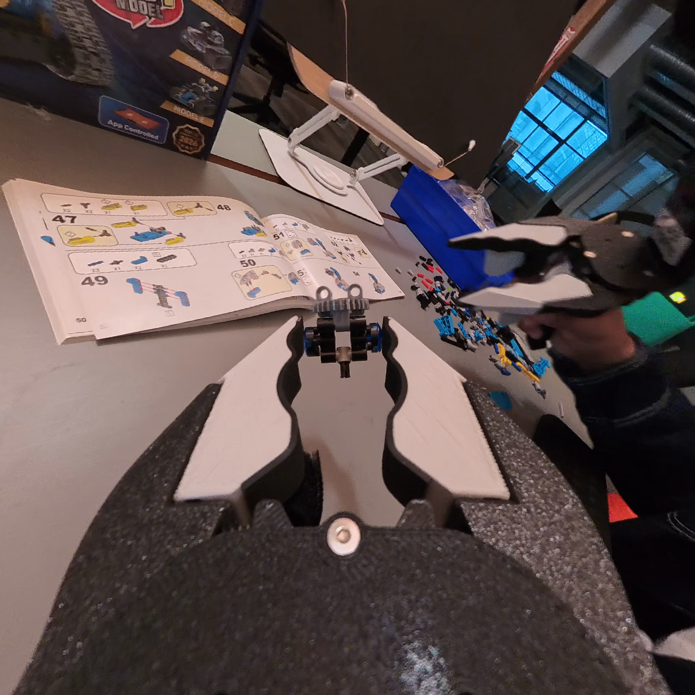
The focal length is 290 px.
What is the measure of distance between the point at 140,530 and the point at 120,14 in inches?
13.56

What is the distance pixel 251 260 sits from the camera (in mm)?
247

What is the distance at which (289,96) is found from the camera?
2833mm

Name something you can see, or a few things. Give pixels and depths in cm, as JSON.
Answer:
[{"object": "grey table", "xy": [113, 376], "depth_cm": 16.0}, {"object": "small black gear assembly", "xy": [340, 331], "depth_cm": 14.0}]

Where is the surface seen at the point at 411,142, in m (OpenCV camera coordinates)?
(0.088, -0.286, 0.406)

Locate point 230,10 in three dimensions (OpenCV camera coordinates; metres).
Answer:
(-0.095, -0.274, 0.237)

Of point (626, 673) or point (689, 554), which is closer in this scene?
point (626, 673)

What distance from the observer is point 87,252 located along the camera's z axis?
0.611ft

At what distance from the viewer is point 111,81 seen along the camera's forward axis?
243 millimetres

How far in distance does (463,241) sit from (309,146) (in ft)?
9.599

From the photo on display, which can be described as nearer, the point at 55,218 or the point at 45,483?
the point at 45,483

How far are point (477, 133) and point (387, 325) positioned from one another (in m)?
0.536

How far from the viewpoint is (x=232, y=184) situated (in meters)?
0.342

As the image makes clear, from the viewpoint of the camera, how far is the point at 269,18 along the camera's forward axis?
27.8cm

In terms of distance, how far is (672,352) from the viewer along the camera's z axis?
41.44 inches

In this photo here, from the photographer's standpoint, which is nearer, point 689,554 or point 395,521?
point 395,521

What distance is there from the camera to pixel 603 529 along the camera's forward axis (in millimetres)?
292

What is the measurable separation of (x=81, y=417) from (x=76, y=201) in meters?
0.161
